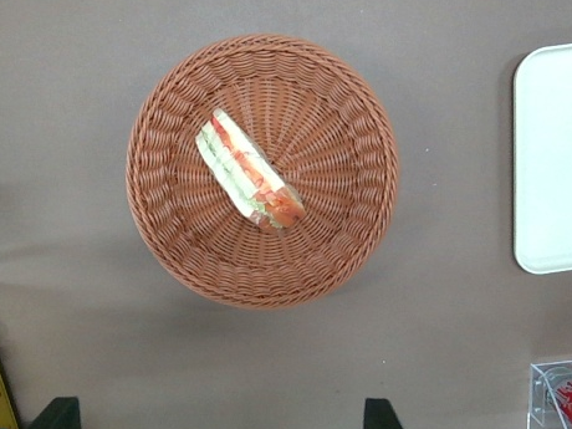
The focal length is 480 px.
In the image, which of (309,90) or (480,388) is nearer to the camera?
(309,90)

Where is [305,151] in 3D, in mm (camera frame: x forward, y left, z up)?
(557, -21, 71)

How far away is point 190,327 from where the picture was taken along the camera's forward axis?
0.600 meters

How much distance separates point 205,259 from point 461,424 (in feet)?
1.369

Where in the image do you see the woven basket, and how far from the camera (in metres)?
(173, 233), 0.551 metres

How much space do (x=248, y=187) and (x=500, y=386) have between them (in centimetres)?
45.2

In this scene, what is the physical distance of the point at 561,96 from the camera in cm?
57.8

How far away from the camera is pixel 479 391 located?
641 mm

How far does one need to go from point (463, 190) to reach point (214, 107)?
12.18 inches

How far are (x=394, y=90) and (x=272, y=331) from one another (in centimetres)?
32.5

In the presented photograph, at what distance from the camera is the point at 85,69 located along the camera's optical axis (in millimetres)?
540

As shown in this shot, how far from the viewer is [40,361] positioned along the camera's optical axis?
59.5 centimetres

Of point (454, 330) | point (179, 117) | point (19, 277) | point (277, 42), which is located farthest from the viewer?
point (454, 330)

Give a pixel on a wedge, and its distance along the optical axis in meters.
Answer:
(249, 170), 0.465 meters

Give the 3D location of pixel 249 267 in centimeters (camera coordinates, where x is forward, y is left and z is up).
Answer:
(57.3, 4.4, -6.4)

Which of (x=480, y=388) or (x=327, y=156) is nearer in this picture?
(x=327, y=156)

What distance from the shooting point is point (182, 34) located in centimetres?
54.1

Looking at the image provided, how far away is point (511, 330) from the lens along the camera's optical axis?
0.628 meters

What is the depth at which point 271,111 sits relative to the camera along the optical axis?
1.810 feet
